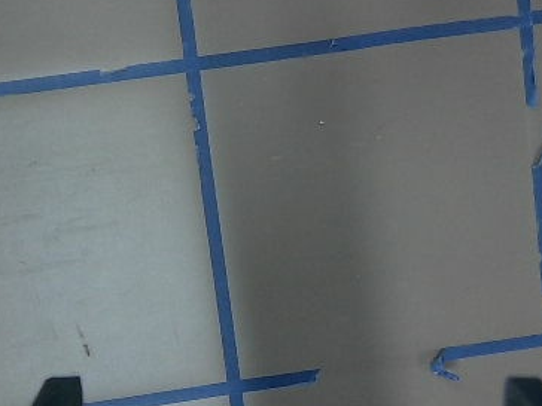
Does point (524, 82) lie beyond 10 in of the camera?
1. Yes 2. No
1.
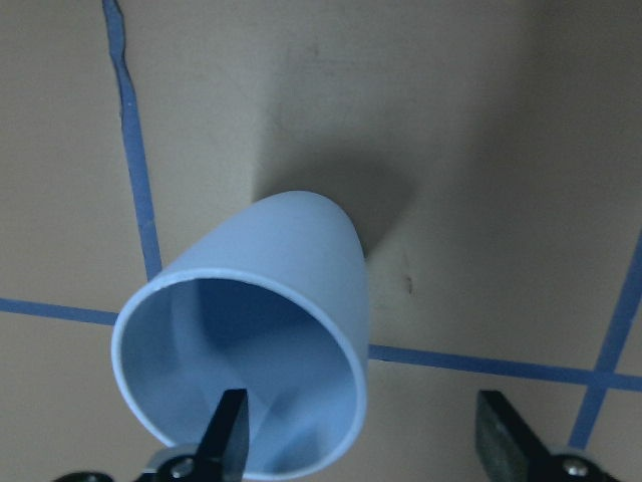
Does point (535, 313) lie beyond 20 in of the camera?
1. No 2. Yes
1.
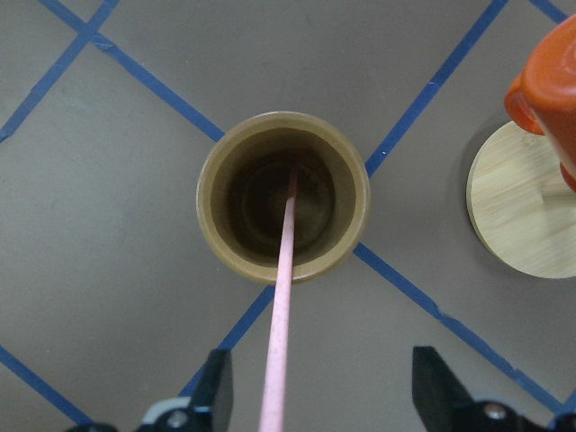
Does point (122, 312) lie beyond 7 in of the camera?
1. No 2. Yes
2.
